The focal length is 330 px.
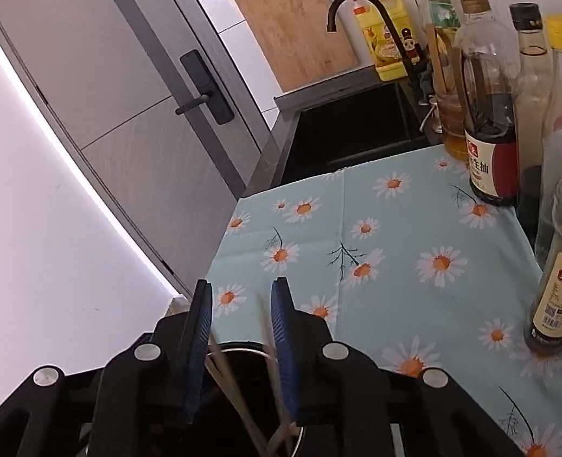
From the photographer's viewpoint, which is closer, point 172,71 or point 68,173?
point 172,71

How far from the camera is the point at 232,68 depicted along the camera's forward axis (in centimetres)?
98.1

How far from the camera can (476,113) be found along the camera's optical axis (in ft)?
1.07

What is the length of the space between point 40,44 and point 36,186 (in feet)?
2.09

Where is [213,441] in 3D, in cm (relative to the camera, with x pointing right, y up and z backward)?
(-4.0, -14.4, -18.8)

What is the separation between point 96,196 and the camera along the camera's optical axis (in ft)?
4.80

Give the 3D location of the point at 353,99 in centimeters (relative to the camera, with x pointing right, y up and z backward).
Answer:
(21.7, 36.5, -89.0)

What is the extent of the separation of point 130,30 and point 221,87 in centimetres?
39.4

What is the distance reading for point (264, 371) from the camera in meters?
0.18

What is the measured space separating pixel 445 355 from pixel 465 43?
1.047ft

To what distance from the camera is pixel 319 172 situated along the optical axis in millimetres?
906

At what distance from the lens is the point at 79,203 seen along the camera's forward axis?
1.38 m

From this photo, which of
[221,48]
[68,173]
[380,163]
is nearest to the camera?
[380,163]

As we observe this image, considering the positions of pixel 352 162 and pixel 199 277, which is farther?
pixel 199 277

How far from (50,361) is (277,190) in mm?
1296

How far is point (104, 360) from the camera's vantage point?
4.565ft

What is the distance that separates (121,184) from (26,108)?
0.61 metres

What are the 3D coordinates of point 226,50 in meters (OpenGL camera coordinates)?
(-0.162, 0.564, -0.942)

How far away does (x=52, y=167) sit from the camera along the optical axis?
125.9cm

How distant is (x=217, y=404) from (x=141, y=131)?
1.24 m

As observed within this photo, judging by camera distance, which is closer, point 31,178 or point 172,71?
point 172,71

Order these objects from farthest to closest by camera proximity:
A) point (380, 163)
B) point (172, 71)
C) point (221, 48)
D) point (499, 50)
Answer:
1. point (172, 71)
2. point (221, 48)
3. point (380, 163)
4. point (499, 50)

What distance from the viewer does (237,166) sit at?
1.25 m
